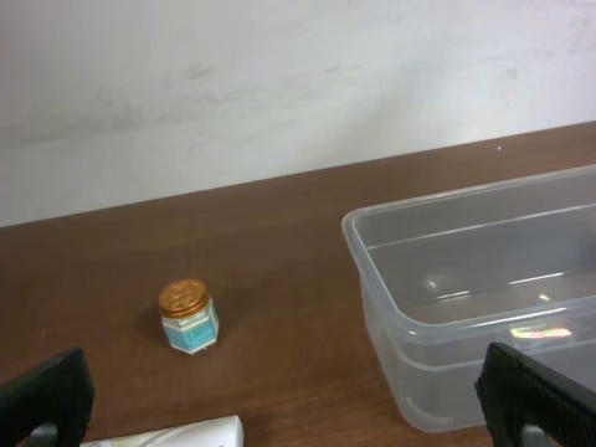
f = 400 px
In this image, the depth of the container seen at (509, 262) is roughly 338 mm.
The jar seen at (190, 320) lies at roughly 315 mm from the camera.
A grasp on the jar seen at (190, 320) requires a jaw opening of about 42 mm.
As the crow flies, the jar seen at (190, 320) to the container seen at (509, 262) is 268 mm.
